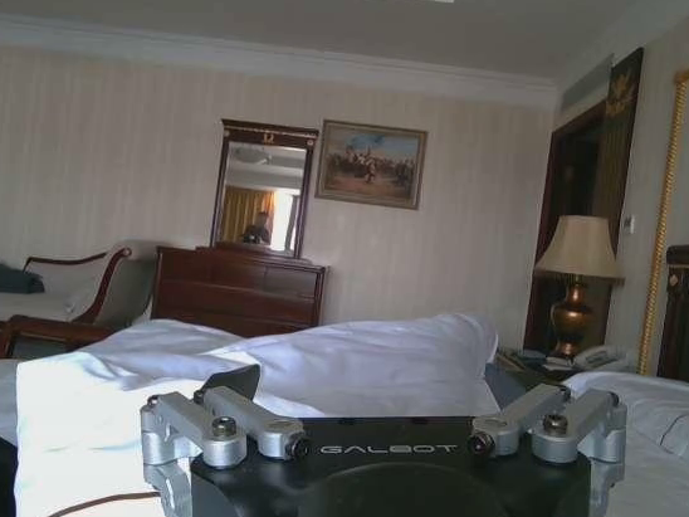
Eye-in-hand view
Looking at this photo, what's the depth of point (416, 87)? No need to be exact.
367 cm

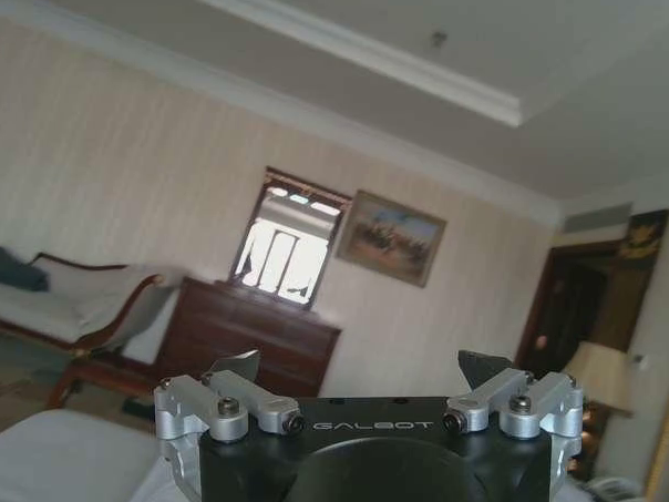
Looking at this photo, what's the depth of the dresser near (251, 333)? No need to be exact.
294 cm

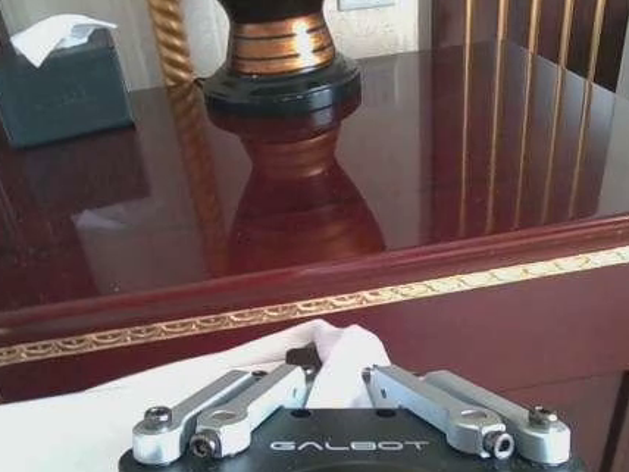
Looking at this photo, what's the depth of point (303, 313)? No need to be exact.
40 cm

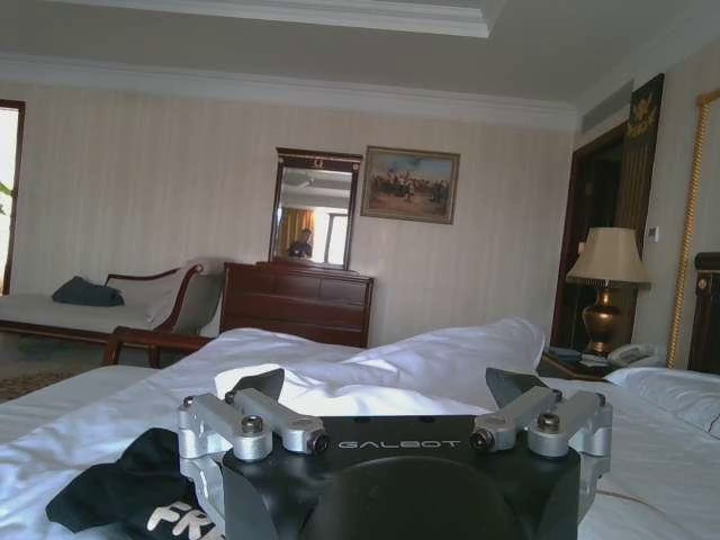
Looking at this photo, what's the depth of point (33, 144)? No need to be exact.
380 cm

